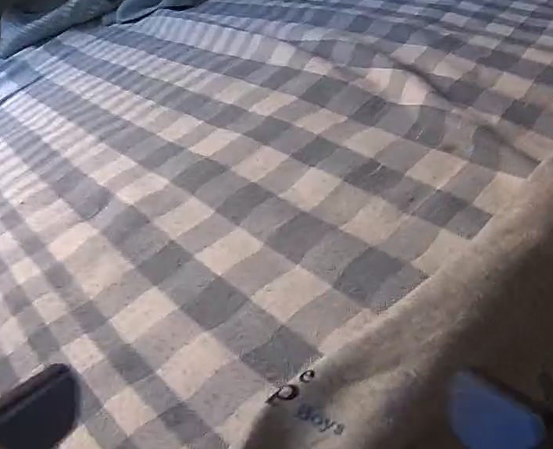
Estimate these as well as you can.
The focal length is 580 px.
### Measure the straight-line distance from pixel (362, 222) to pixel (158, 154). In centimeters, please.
18.3 centimeters

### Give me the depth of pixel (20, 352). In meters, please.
0.304 meters

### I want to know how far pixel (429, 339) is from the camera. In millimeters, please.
184 millimeters

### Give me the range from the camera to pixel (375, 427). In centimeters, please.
16.5 centimeters

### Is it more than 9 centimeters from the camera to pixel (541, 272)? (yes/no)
yes

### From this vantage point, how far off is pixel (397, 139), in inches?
14.7 inches

